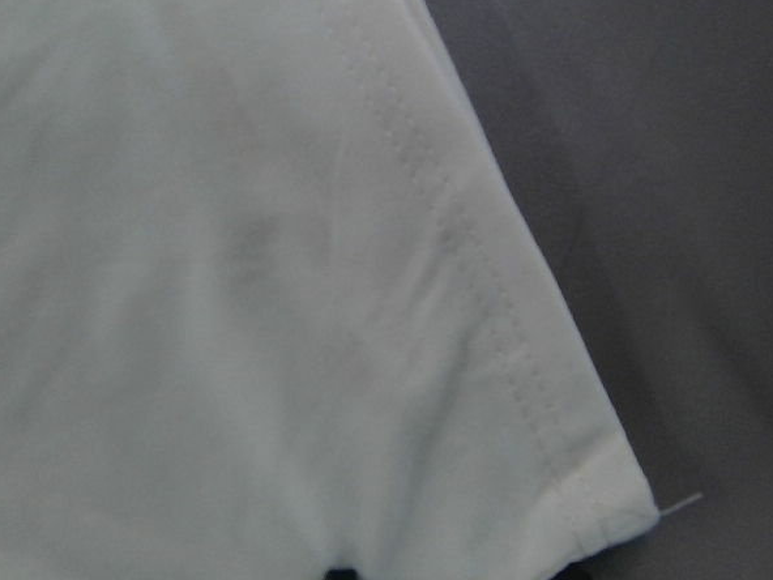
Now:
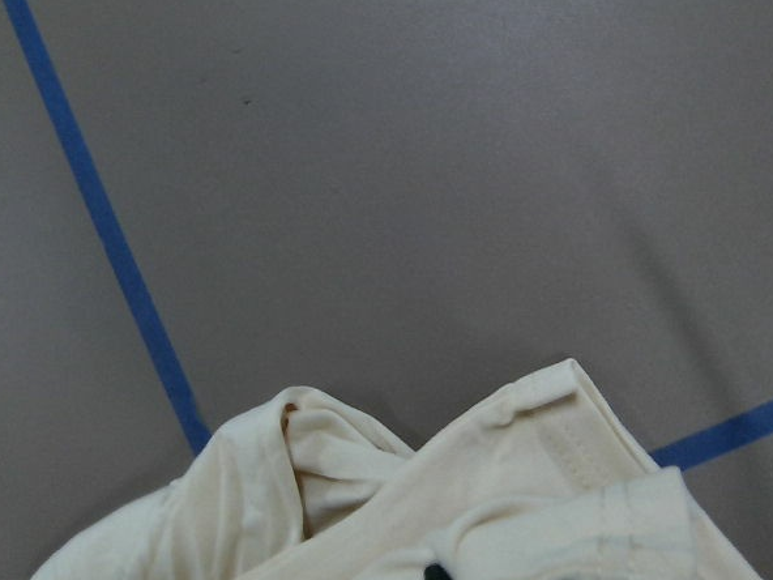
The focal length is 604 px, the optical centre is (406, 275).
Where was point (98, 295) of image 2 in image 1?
out of view
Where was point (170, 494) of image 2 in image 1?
out of view
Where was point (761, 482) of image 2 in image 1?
out of view
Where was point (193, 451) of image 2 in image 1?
out of view
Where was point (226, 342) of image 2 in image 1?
out of view
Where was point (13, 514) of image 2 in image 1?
out of view
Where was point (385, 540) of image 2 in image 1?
out of view
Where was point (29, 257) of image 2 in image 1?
out of view
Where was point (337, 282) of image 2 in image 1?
out of view
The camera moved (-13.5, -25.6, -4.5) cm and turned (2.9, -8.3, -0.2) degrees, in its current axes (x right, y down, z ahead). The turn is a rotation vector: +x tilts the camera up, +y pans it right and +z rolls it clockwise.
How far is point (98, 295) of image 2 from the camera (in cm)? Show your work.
In image 1: out of view, so can't triangulate
Estimated depth ≈ 24.6 cm
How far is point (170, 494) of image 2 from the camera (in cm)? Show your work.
In image 1: out of view, so can't triangulate
Estimated depth ≈ 22.0 cm
